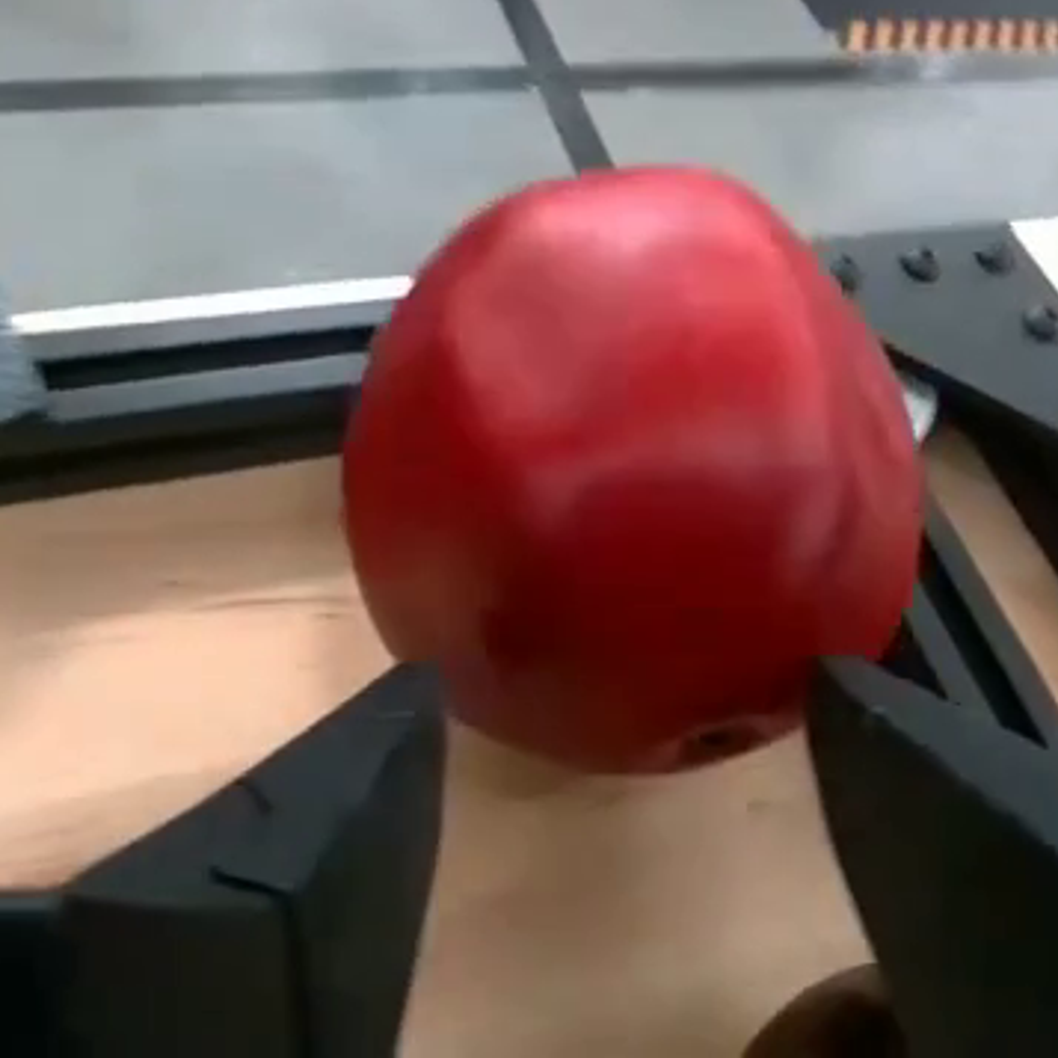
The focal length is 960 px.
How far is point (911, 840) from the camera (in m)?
0.082
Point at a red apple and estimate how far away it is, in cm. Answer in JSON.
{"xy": [635, 475], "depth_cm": 9.7}
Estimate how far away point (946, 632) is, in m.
0.161
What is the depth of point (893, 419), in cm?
11.5
